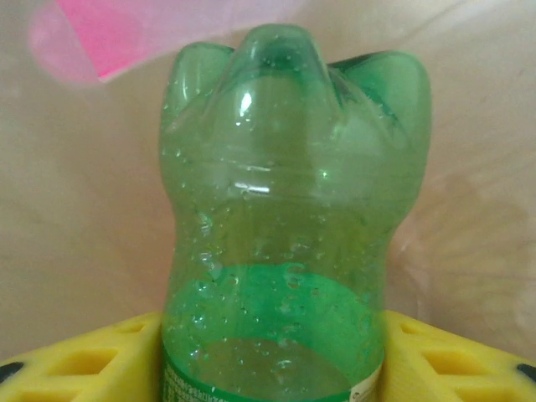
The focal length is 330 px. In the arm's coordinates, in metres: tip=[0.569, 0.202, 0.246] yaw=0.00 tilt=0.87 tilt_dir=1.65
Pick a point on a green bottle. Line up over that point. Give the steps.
Green bottle: at (280, 234)
Going straight down, the gripper lands at: (269, 330)
Gap right in the image ~ 0.005 m
Gap up in the image ~ 0.018 m
Image right, in the arm's axes = (cos(yaw), sin(yaw)) = (cos(0.00), sin(0.00)) = (1.000, 0.000)
Image up, in the arm's axes = (-sin(yaw), cos(yaw)) = (0.000, 1.000)
Move = gap right * image right + gap up * image up = 0.005 * (1.000, 0.000) + 0.018 * (0.000, 1.000) = (0.005, 0.018) m
New position = tip + move = (0.569, 0.202) + (0.005, 0.018) = (0.574, 0.220) m
Distance to move = sqrt(0.005**2 + 0.018**2) = 0.019 m
Lined up to begin with (within 0.02 m)? 0.019 < 0.02, so yes
